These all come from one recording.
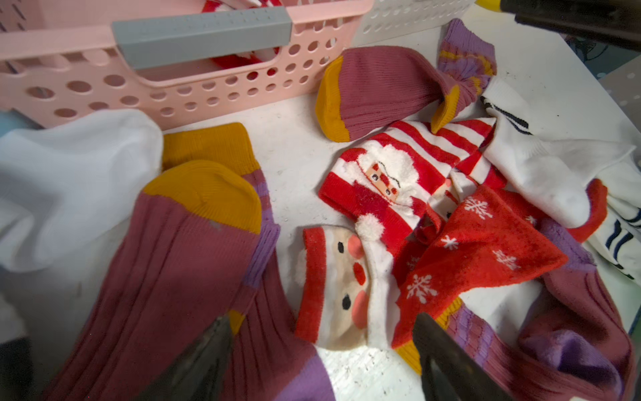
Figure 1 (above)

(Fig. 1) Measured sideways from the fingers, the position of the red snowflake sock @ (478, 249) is 11 cm to the right.
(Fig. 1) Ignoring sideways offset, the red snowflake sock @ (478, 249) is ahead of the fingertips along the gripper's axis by 6 cm.
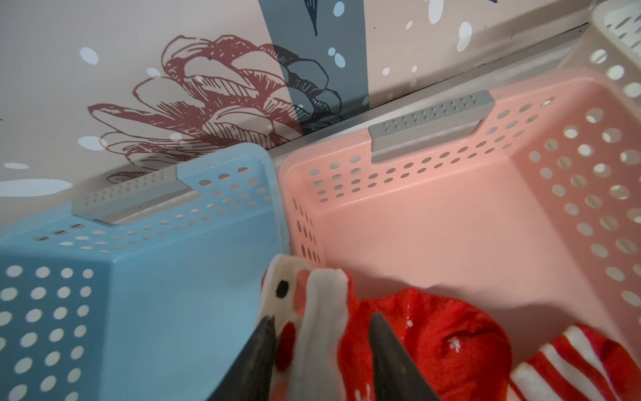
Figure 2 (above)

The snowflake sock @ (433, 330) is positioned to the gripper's right.
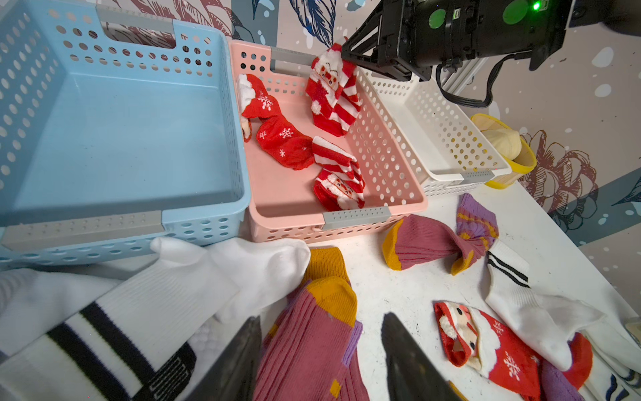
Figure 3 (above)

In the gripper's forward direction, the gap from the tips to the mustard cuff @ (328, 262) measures 14 cm.
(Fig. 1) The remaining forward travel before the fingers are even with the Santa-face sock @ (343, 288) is 5 cm.
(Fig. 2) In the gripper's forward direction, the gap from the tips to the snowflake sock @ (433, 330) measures 4 cm.
